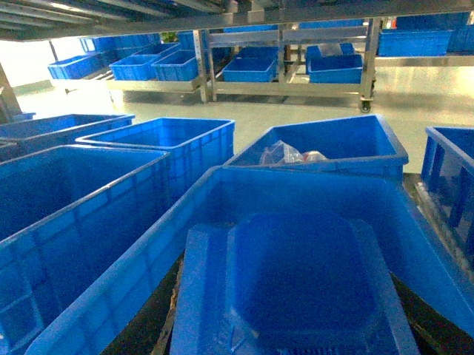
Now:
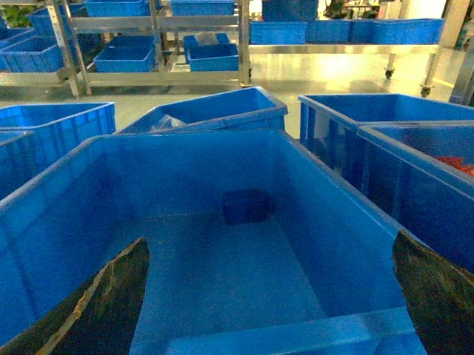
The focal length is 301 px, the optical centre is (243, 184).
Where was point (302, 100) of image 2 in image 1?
[430, 134]
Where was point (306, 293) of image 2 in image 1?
out of view
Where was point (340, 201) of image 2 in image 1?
[456, 301]
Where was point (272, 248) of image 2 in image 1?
hidden
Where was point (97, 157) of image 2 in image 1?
[216, 186]
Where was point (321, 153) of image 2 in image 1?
[444, 199]
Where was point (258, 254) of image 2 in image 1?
hidden
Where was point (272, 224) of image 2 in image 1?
hidden
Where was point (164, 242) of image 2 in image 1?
hidden
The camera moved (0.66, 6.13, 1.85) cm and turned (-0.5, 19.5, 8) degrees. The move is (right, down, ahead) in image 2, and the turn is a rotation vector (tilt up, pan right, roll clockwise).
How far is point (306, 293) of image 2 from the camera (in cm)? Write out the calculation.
In image 1: out of view, so can't triangulate
Depth ~ 37.5 cm
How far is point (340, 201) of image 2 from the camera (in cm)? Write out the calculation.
In image 1: (456, 301)
Lens distortion: small
With the camera's turn undone = (456, 301) rotated by (0.5, -19.5, -8) degrees = (339, 260)
Parallax in y = 260 - 201 = 59 px
Pixels from centre = 260 - 184 = 76 px
Depth = (focal length * move down - pixels from centre * move ahead) / parallax = (301 * 6.13 - 76 * 1.85) / 59 = (1845.13 - 140.6) / 59 = 1704.53 / 59 = 28.9 cm
